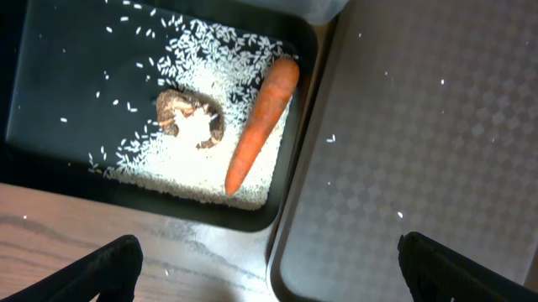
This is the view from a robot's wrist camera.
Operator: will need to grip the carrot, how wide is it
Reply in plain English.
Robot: 2.2 cm or so.
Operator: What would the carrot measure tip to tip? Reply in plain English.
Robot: I'd put the carrot at 13.1 cm.
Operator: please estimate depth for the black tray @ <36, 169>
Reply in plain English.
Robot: It's roughly 25.2 cm from the lens.
